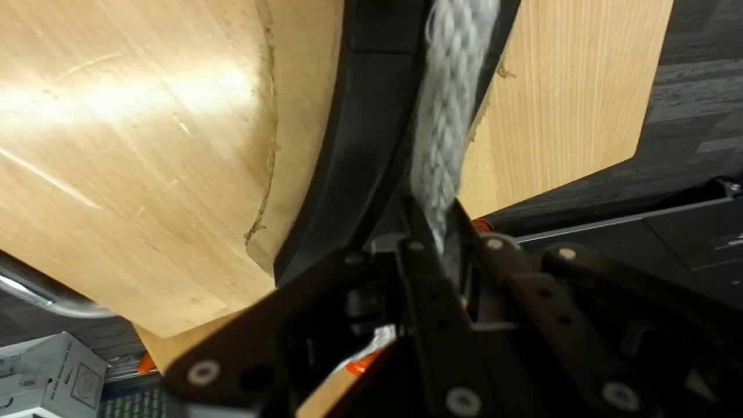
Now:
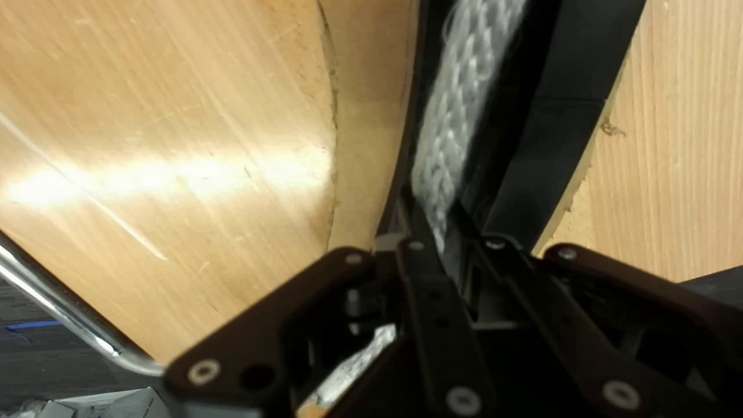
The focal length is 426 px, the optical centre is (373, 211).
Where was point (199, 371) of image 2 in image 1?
on the gripper
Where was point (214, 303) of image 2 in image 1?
[154, 244]
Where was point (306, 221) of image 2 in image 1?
[241, 160]
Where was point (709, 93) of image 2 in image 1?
[580, 32]
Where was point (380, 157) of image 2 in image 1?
[315, 106]
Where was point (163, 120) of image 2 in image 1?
[81, 69]
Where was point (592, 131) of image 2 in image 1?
[491, 77]
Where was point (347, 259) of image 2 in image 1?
on the gripper
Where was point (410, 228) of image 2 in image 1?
on the gripper
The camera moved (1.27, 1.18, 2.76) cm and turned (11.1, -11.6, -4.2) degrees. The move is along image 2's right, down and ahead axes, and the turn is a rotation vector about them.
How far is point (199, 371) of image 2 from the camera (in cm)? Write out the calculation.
Same point in image 1: it moves with the camera, so can't triangulate
Depth ≈ 7.9 cm
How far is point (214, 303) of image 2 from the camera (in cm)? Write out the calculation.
Same point in image 1: (154, 244)
Lens distortion: small
Corrected for the turn = (154, 244) rotated by (-11.1, 11.6, 4.2) degrees = (245, 311)
Shift in x = 245 − 214 = 31 px
Pixels from centre = 245 − 373 = -128 px
Depth = (focal length × move right − pixels from centre × move ahead) / shift = (426 × 1.27 − (-128) × 2.76) / 31 = (541.02 − (-353.28)) / 31 = 894.3 / 31 = 28.8 cm
